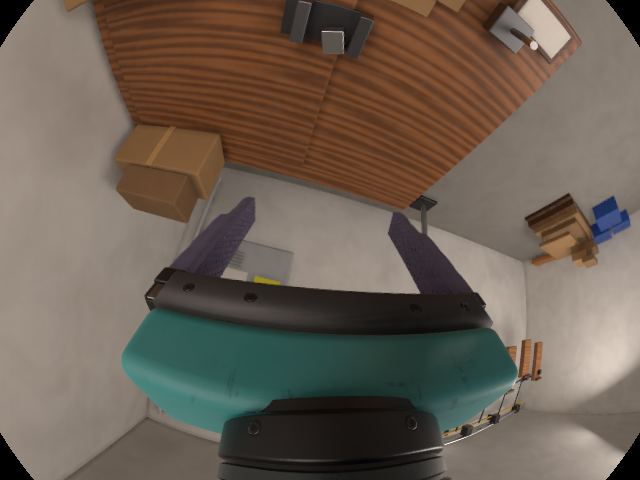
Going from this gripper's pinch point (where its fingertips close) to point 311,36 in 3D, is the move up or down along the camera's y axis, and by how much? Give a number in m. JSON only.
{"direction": "up", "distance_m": 0.606}

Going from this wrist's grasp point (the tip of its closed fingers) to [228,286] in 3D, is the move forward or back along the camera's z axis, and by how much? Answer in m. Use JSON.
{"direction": "back", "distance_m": 0.132}

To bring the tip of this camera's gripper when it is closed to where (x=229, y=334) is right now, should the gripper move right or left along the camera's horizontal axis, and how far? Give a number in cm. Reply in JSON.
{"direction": "left", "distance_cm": 2.9}

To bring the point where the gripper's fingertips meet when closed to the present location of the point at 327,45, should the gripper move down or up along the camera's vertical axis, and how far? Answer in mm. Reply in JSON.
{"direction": "up", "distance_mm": 538}

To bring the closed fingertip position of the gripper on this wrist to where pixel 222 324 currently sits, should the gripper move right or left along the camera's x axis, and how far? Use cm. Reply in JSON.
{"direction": "left", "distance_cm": 3.2}

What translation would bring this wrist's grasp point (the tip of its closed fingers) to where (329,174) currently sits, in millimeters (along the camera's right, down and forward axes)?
(49, -337, 994)

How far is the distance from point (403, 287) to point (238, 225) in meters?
2.691

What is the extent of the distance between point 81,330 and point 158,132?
4.095 feet

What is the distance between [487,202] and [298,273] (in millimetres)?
2401

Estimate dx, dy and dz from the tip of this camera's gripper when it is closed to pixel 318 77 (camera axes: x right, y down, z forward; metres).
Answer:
(-0.009, -0.550, 0.443)

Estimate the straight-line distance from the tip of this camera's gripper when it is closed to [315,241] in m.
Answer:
2.280

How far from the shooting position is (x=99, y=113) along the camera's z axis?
0.599 m

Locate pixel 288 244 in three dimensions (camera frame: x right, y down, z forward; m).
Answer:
(-0.338, 0.048, 2.401)

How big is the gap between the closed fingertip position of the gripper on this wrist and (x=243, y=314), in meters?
0.152

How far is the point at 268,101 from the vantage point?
0.774m

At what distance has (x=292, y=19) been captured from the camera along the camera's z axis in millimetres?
440

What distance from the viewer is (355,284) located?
2428 millimetres

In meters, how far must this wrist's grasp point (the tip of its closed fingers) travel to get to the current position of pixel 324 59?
0.684

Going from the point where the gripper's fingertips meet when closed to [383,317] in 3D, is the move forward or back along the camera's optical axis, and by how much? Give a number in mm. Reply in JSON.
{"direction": "back", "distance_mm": 138}

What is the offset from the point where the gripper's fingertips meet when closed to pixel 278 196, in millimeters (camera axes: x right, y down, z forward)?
(-488, -485, 2356)
